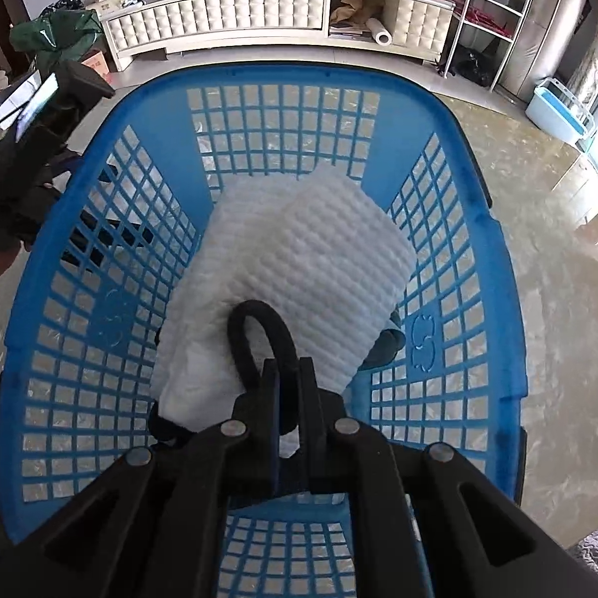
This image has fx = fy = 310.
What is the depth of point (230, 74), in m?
0.137
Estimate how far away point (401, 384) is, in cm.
15.4
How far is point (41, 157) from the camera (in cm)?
12.0
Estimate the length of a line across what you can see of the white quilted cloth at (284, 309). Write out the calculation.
True size ~ 9.0 cm
Endpoints: (189, 263), (369, 351)
Size in the image = sqrt((369 - 189)**2 + (351 - 263)**2) = 200 px
